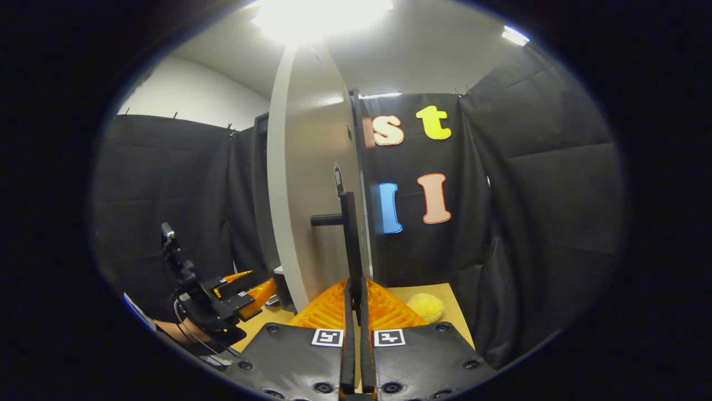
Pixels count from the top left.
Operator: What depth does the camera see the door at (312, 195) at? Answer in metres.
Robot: 0.141
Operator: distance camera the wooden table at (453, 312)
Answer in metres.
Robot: 0.503
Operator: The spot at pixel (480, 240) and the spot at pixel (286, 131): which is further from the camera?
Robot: spot at pixel (480, 240)
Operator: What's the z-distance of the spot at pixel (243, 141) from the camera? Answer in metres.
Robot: 0.957
